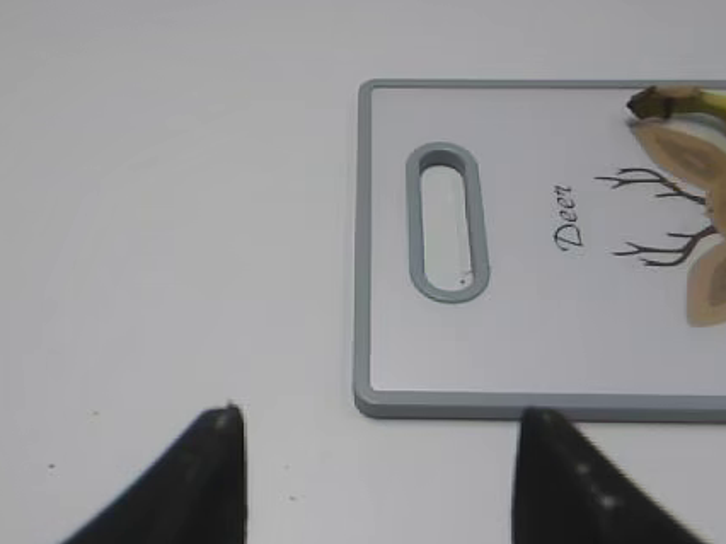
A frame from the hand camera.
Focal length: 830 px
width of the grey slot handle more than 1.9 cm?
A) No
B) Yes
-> B
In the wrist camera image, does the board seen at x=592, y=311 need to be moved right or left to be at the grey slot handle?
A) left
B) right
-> A
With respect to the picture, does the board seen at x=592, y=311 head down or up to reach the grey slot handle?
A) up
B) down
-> A
